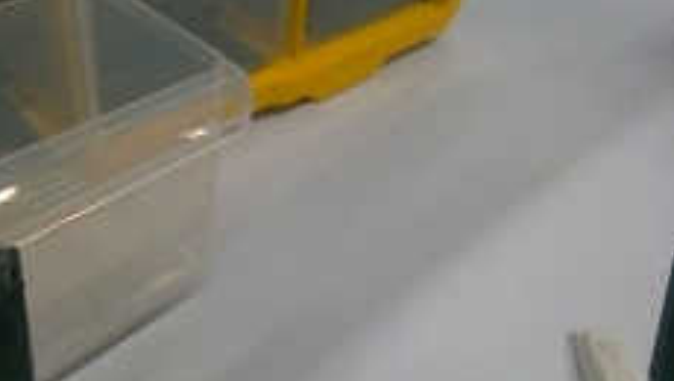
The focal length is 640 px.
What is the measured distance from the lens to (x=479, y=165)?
0.33 meters

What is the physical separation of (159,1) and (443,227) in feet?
0.50

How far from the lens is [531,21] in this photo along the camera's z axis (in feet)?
1.56

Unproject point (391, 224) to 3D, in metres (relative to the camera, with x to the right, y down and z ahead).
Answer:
(0.023, 0.015, 0.285)

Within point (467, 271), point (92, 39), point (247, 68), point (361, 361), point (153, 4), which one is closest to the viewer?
point (92, 39)

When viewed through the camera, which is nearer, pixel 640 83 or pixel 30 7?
pixel 30 7

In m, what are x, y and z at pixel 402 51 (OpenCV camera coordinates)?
(0.040, -0.087, 0.412)

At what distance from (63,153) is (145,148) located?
0.02 m

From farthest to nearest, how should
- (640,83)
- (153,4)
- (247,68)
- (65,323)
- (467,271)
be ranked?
(640,83) > (247,68) > (467,271) > (153,4) > (65,323)

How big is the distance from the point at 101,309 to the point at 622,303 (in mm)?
206

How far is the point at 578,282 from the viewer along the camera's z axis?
0.898ft

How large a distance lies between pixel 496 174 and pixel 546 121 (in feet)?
0.22

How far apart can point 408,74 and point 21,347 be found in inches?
13.21

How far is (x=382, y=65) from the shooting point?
1.295 ft

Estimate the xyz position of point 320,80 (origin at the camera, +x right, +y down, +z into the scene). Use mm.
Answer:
(-9, -58, 342)

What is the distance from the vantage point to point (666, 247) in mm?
300

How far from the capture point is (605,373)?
0.738 ft

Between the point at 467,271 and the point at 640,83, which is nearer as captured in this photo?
the point at 467,271

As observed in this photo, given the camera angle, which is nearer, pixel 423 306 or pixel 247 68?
pixel 423 306

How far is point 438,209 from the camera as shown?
0.975ft

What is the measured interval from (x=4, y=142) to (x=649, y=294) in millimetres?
258

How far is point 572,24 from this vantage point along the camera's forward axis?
0.48 m

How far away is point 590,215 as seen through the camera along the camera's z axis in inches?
12.25
